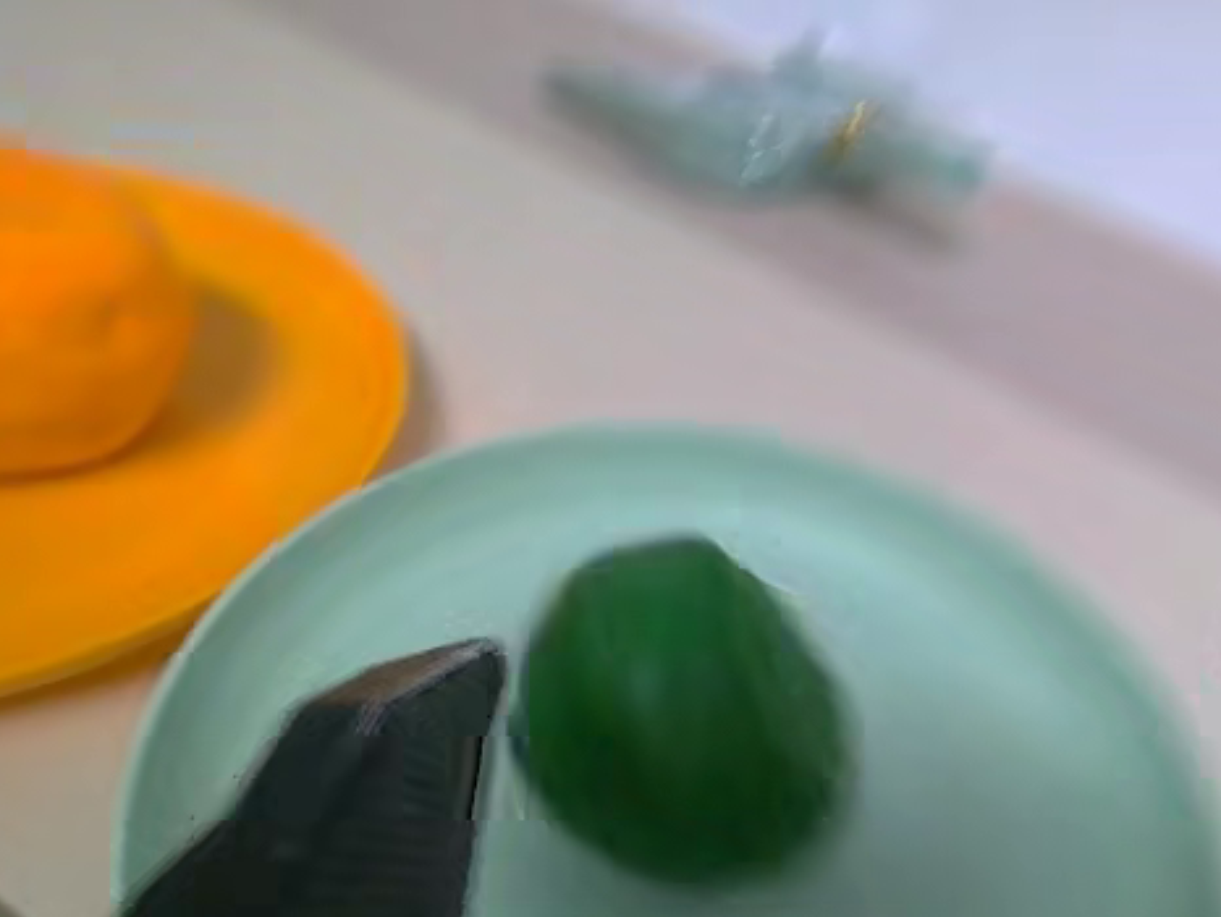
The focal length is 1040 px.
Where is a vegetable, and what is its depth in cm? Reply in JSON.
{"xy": [682, 711], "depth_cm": 15.3}
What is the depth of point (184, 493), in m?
0.235
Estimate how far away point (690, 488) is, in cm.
26.2
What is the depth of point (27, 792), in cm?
18.2
